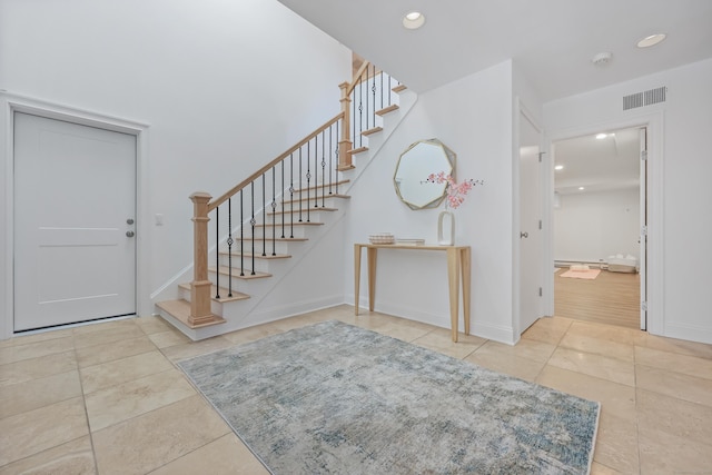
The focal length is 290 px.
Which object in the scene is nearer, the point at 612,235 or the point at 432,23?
the point at 432,23

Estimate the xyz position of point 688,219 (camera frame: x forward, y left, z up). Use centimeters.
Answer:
(257, -292, 16)

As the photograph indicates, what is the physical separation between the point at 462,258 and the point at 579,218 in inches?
362

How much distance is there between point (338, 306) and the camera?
3.66m

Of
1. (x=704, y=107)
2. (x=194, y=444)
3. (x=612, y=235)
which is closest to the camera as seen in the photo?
(x=194, y=444)

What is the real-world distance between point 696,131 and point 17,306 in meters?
6.15

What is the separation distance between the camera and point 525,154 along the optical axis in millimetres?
2809

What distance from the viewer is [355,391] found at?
67.4 inches

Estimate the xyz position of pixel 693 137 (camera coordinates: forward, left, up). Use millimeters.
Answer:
(2547, -2935, 870)

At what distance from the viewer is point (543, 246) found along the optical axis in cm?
333

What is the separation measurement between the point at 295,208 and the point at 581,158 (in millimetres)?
5458

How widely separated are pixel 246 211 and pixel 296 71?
7.86 feet

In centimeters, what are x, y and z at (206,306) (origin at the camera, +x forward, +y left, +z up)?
(257, 131, -60)

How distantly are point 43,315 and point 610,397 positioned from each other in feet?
14.7

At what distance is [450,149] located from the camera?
9.42 ft

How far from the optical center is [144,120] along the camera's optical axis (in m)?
3.16

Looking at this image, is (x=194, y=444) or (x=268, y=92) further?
(x=268, y=92)

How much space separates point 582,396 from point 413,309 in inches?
63.5

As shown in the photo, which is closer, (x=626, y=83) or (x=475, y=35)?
(x=475, y=35)

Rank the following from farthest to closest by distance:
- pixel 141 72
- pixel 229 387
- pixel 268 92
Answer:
pixel 268 92
pixel 141 72
pixel 229 387

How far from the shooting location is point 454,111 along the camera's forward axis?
2.85 m

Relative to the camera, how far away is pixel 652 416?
1.48 metres

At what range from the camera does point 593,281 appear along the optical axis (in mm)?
5805
